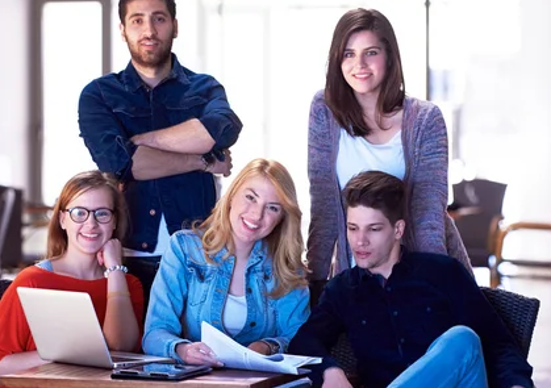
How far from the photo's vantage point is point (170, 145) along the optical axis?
545 centimetres

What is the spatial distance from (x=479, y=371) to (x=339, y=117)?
35.9 inches

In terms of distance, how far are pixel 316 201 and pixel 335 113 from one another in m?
0.27

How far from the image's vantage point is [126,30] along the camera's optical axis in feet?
18.0

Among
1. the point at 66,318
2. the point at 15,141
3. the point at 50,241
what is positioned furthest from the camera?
the point at 15,141

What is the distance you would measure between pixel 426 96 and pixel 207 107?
53.9 ft

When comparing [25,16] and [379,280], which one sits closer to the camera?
[379,280]

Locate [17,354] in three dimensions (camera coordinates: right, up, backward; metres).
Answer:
(-0.68, -0.43, -4.82)

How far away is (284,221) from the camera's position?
5.04 m

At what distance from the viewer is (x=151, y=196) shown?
5493 mm

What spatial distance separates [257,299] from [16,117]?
18.0m

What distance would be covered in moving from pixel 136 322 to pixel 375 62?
3.20ft

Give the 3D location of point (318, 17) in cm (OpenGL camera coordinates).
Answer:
(54, 217, -2247)

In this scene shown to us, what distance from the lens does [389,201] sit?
481cm

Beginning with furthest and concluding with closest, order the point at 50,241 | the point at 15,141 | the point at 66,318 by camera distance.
the point at 15,141 > the point at 50,241 > the point at 66,318

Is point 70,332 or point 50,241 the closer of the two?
point 70,332

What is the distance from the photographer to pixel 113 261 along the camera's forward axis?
5070 millimetres

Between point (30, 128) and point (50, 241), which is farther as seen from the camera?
point (30, 128)

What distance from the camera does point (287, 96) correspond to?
22850 mm

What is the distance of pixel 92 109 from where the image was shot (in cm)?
551

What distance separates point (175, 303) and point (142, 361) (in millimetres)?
516

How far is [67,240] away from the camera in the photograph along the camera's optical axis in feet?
17.1

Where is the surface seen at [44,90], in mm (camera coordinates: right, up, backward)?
(-2979, 1337, -23389)
